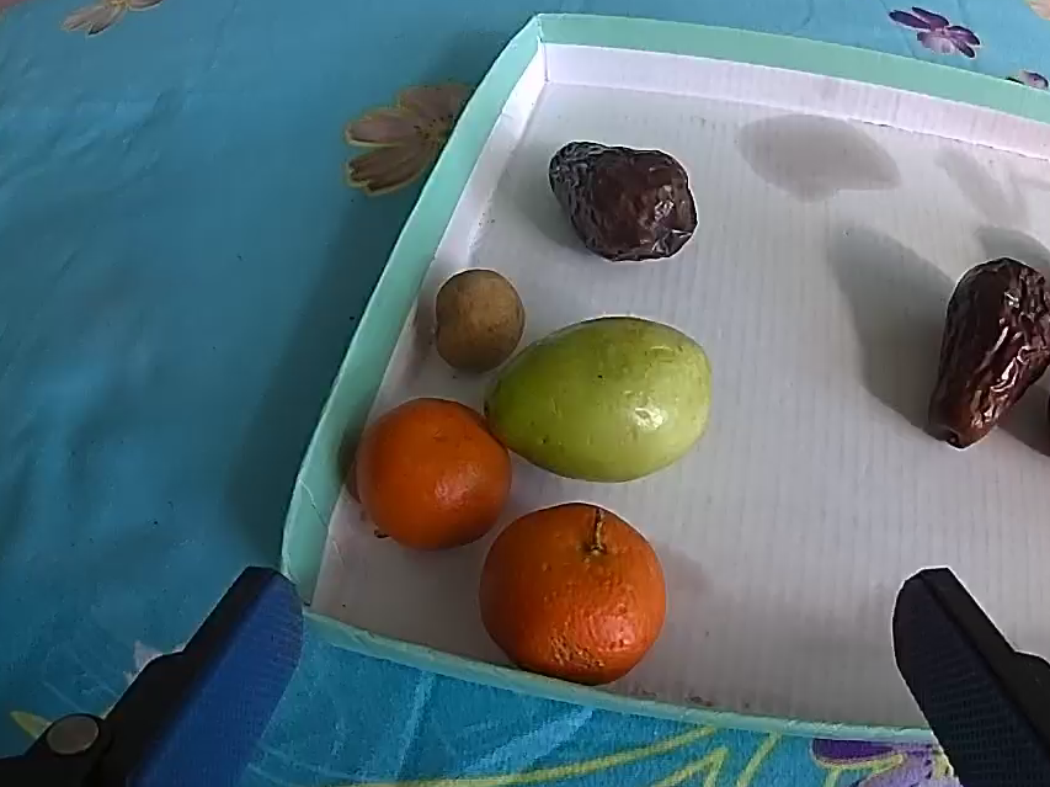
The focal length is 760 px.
(1) If the image were mistakenly rotated a full 360 degrees, which side of centre would the floral blue cloth at (80, 283) land on, right or left? Answer in JSON.
Solution: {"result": "left"}
(2) If objects in the photo were listed from top to bottom, which of the date or the green fruit at (603, 397) would come later? Answer in JSON.
Solution: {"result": "the green fruit"}
